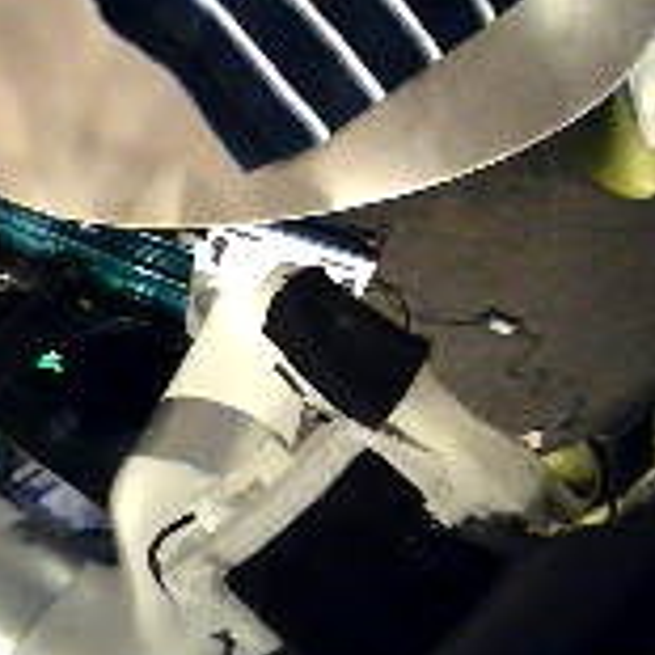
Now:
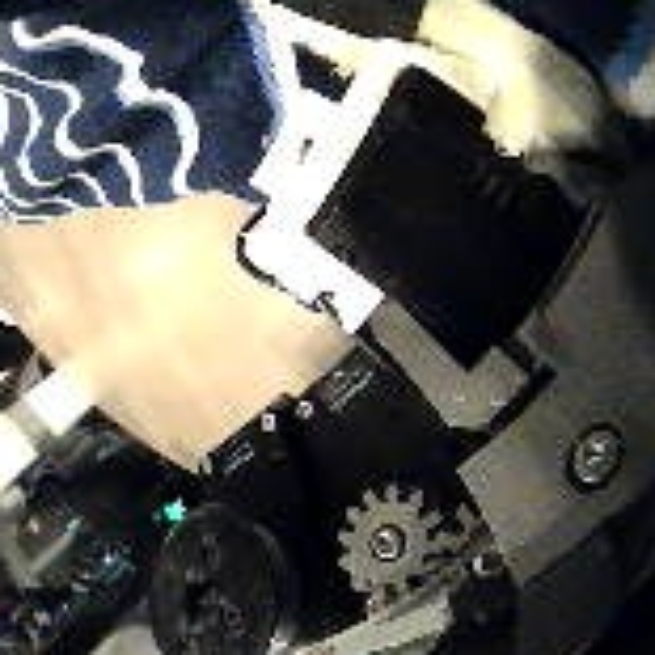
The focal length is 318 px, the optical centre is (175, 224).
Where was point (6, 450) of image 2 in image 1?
out of view
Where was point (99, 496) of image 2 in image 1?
out of view
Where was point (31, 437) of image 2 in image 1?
out of view
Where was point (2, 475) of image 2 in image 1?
out of view
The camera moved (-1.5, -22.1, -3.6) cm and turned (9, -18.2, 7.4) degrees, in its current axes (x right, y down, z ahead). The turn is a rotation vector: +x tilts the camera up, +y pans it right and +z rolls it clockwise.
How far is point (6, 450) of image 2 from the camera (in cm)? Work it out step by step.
Same point in image 1: out of view, so can't triangulate
Depth by eye ≈ 40.3 cm
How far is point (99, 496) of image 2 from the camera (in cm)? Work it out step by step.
Same point in image 1: out of view, so can't triangulate
Depth by eye ≈ 42.4 cm
